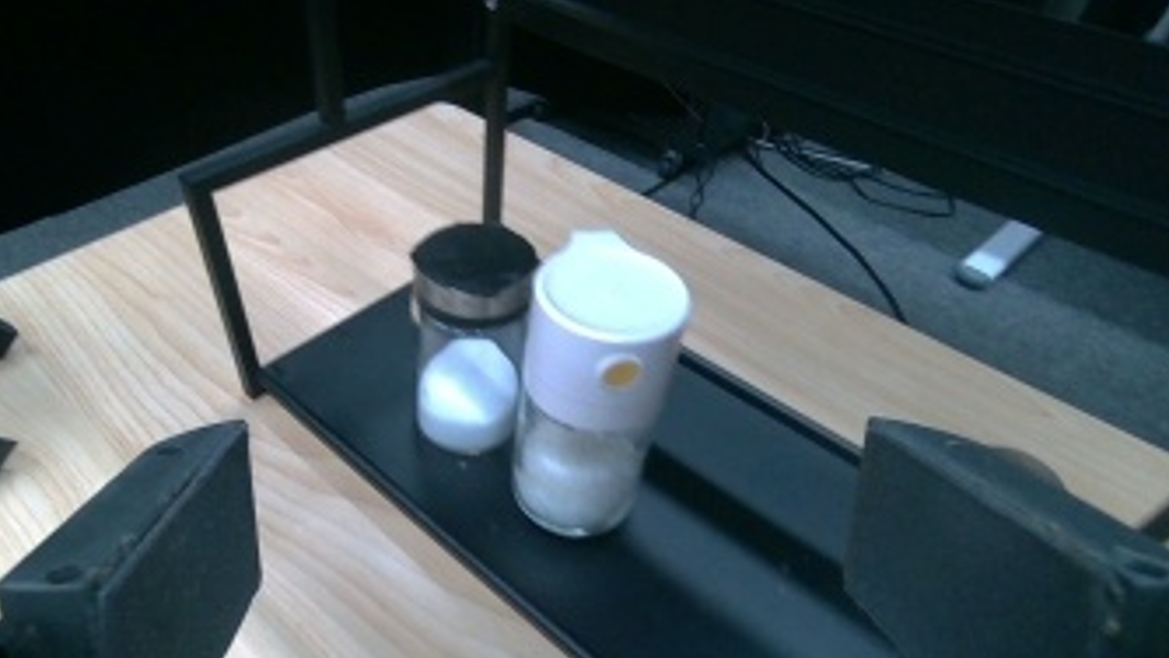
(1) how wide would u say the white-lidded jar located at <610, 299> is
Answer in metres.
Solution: I'd estimate 0.058 metres.
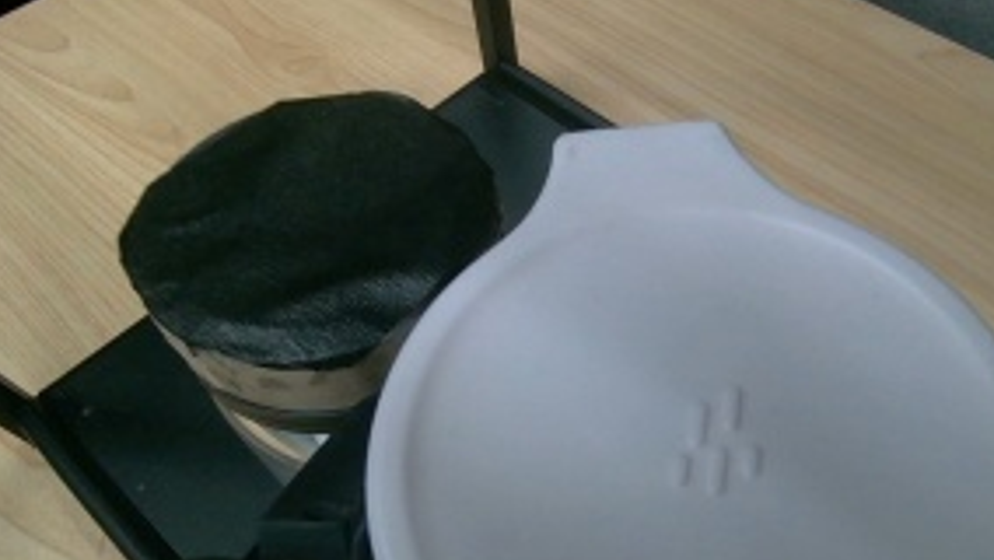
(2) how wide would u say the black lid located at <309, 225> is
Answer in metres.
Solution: I'd estimate 0.053 metres.
